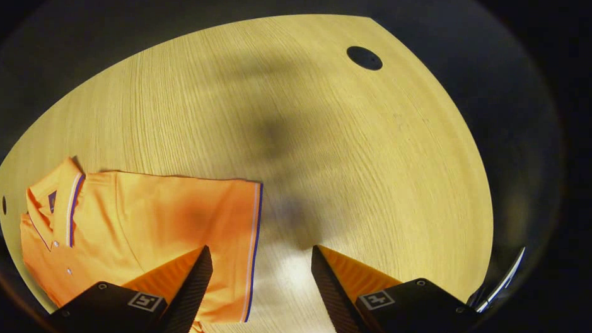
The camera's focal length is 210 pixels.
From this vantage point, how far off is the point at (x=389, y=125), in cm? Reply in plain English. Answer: Looking through the camera, the point at (x=389, y=125) is about 20.8 centimetres away.
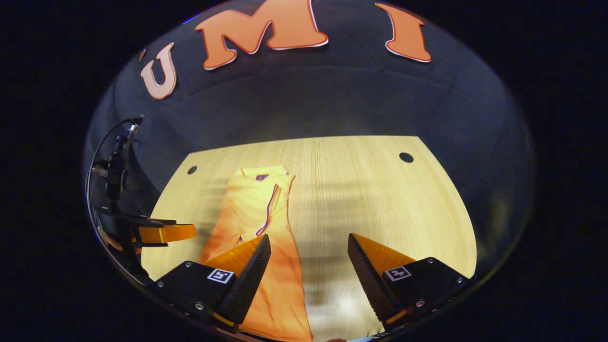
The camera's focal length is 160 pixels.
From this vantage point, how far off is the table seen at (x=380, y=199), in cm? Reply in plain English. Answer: Looking through the camera, the table seen at (x=380, y=199) is about 34.2 centimetres away.
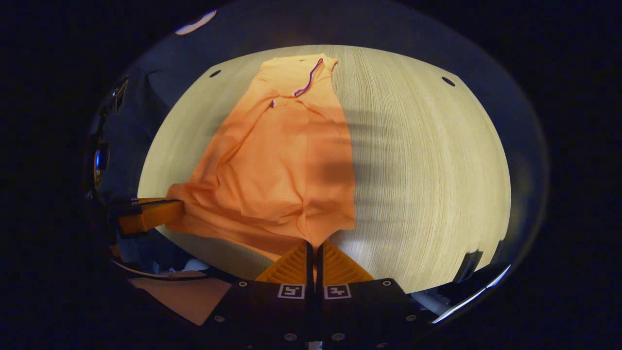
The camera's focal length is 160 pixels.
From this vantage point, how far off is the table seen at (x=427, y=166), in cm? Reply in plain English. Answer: Looking through the camera, the table seen at (x=427, y=166) is about 19.4 centimetres away.
